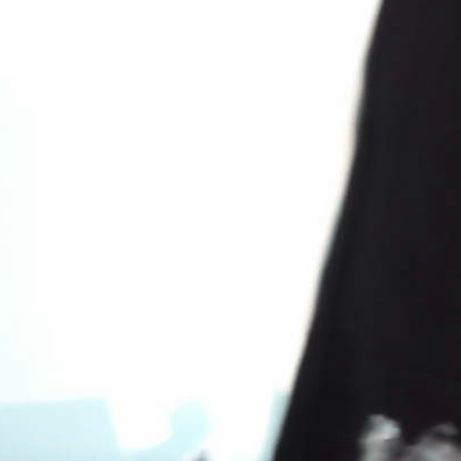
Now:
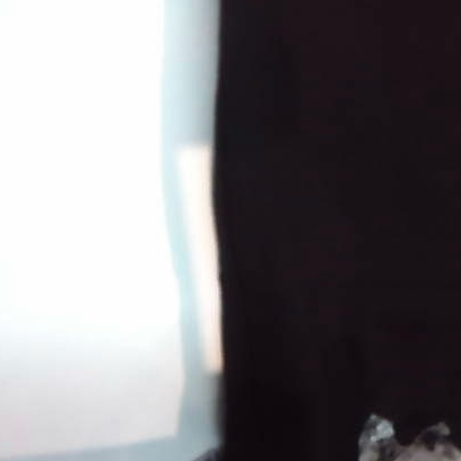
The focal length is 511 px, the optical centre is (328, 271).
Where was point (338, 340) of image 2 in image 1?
[373, 405]
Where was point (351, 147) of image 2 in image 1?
[403, 265]
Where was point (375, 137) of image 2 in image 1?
[417, 261]
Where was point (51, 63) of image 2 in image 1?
[260, 179]
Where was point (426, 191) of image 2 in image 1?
[440, 305]
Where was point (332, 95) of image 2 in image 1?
[398, 229]
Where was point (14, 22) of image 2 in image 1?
[249, 151]
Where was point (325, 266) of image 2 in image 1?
[375, 345]
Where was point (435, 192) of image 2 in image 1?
[446, 308]
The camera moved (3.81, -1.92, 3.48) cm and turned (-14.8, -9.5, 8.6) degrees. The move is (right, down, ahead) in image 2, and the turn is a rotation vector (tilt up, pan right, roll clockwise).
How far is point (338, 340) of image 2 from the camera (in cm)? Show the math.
In image 1: (373, 405)
Lens distortion: small
Without the rotation = (373, 405) rotated by (14.8, 9.5, -8.6) degrees = (468, 258)
Disparity in x = 468 - 338 = 130 px
Pixels from centre = 468 - 328 = 140 px
Depth = (focal length * move right - pixels from centre * move ahead) / disparity = (511 * 3.81 - 140 * 3.48) / 130 = (1946.91 - 487.2) / 130 = 1459.71 / 130 = 11.2 cm
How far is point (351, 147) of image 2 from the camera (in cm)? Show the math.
In image 1: (403, 265)
Lens distortion: small
Without the rotation = (403, 265) rotated by (14.8, 9.5, -8.6) degrees = (485, 108)
Disparity in x = 485 - 351 = 134 px
Pixels from centre = 485 - 328 = 157 px
Depth = (focal length * move right - pixels from centre * move ahead) / disparity = (511 * 3.81 - 157 * 3.48) / 134 = (1946.91 - 546.36) / 134 = 1400.55 / 134 = 10.5 cm
